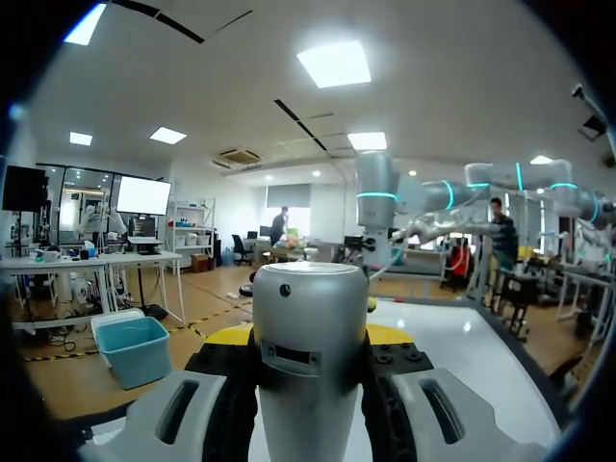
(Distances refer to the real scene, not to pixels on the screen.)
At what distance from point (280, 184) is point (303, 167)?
1.403 metres

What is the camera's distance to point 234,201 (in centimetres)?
547.7

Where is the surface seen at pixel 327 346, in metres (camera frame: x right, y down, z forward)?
(0.006, 0.041, 0.069)

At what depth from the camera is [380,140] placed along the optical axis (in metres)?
2.996

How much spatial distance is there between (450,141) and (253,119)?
3.166 meters

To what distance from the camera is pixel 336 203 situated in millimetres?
5192

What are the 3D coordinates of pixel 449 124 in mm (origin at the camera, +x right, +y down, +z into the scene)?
(1937, -1617, 2084)

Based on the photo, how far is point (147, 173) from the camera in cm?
375.9

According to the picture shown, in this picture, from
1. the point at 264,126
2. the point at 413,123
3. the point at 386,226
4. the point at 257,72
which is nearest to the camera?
the point at 386,226

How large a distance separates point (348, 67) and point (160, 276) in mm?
2930

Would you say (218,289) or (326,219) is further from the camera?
(326,219)

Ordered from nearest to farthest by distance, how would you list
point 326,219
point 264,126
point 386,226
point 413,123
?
point 386,226 → point 413,123 → point 264,126 → point 326,219

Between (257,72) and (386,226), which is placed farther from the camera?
(257,72)

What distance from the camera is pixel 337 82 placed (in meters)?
1.655

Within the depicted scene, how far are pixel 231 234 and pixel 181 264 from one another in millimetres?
1848

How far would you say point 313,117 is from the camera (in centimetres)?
253.7

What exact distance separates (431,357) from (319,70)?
7.251 ft

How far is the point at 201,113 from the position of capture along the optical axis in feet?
7.101

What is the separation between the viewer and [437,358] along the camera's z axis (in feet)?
1.053

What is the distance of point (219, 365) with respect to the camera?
6.1 centimetres

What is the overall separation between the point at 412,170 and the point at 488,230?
117.86 inches

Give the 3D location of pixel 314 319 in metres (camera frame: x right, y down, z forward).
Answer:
(0.001, 0.029, 0.070)

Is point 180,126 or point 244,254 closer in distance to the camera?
point 180,126
